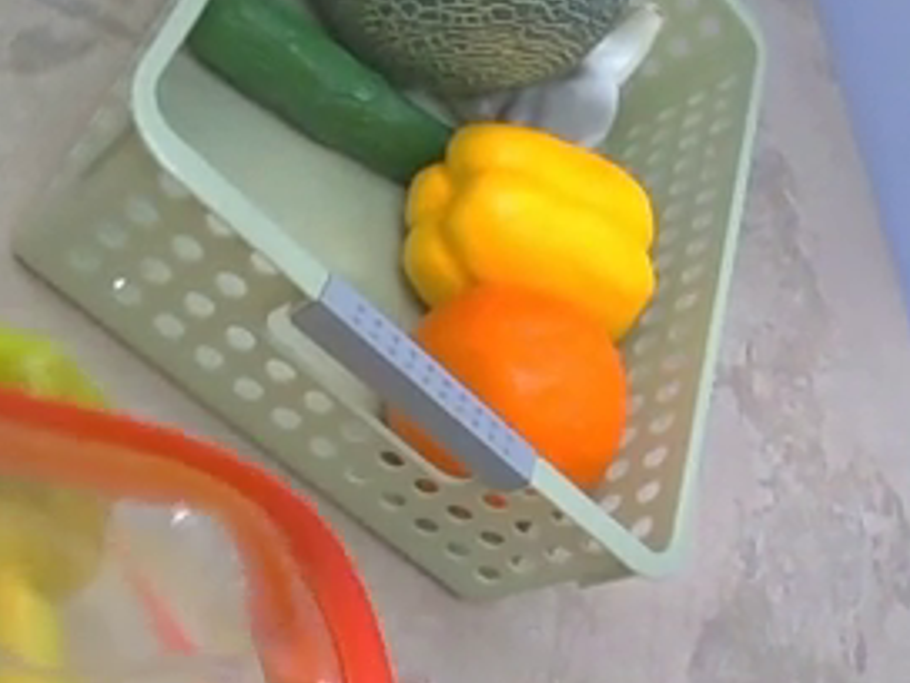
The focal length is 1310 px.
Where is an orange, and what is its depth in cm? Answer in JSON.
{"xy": [530, 356], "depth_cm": 40.0}
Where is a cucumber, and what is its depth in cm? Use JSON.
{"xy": [255, 38], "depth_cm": 41.7}
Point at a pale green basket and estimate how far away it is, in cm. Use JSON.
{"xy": [209, 232], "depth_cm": 31.9}
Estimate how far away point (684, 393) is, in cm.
44.0
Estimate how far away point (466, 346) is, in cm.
40.1
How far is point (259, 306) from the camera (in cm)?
33.4
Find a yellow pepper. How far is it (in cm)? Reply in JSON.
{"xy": [530, 212], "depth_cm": 43.3}
